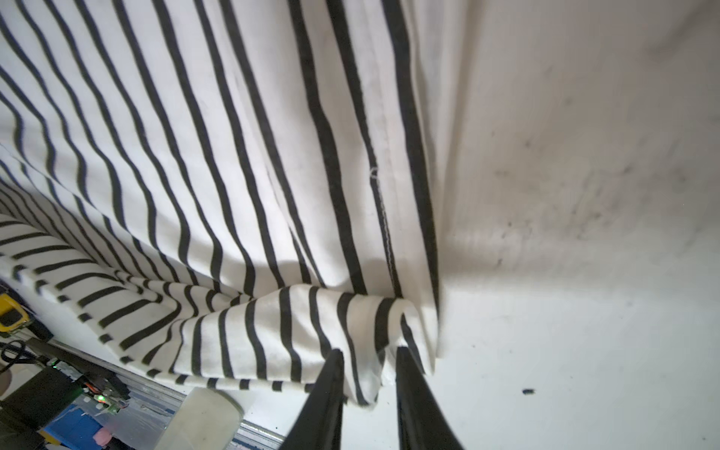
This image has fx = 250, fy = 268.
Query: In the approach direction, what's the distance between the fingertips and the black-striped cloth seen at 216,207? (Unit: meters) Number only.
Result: 0.050
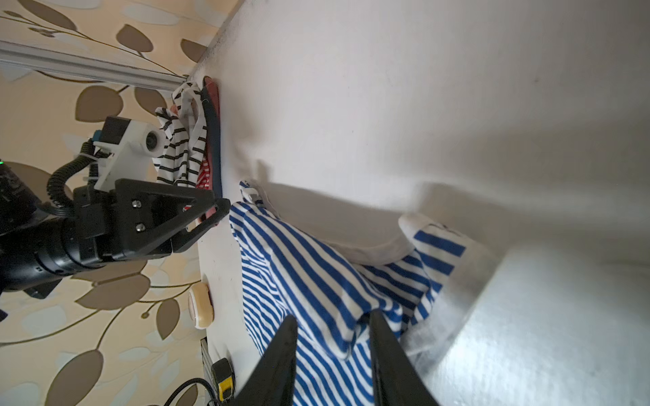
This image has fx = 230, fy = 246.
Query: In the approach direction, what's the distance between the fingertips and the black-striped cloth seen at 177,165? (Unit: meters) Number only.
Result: 0.287
